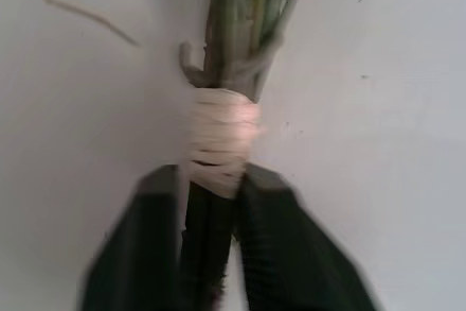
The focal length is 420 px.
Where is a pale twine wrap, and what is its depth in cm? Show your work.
Pixel: (218, 137)
Opposite edges: (211, 191), (230, 91)
Size in pixels = sqrt((230 - 211)**2 + (191 - 91)**2) = 102 px
True size ~ 2.1 cm
Distance from the camera = focal length * true size / size in pixels = 420 * 2.1 / 102 = 8.6 cm
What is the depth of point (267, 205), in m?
0.076
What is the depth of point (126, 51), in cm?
11.5
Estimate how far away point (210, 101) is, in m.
0.086
